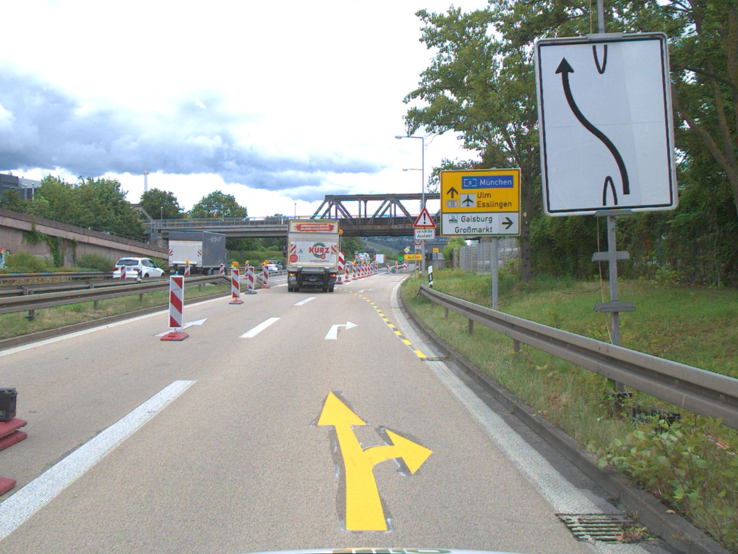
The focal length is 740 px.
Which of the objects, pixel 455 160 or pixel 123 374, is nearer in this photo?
pixel 123 374

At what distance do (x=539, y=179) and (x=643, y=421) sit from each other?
2414mm

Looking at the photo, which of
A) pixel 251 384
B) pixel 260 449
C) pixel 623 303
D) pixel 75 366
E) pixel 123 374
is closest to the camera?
pixel 260 449

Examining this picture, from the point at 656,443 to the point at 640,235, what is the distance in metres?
23.2

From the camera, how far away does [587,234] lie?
31.8 m

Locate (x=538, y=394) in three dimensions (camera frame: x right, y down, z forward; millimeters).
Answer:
(1848, 1224, 8168)

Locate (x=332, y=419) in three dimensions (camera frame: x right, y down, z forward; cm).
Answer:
(-37, 140, 769)

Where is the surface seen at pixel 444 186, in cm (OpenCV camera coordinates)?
(242, -275, 2377)

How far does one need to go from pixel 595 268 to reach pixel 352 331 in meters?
17.7

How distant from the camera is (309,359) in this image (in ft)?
41.0

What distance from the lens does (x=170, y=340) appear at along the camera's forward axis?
15.1 m

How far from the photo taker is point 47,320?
55.3 feet

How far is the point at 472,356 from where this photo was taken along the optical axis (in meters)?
11.9

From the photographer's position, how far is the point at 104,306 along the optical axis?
815 inches

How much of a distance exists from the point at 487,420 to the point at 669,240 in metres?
19.7

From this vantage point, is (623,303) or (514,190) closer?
(623,303)

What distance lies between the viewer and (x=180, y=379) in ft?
33.3

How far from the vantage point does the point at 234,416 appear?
7753 mm

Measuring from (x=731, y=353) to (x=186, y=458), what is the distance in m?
8.38

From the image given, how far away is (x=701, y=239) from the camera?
23191 mm

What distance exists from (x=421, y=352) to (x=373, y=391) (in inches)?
170

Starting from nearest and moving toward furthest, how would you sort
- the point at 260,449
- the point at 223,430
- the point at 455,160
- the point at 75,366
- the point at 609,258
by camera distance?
the point at 260,449
the point at 223,430
the point at 75,366
the point at 455,160
the point at 609,258

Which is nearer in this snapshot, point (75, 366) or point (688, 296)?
point (75, 366)
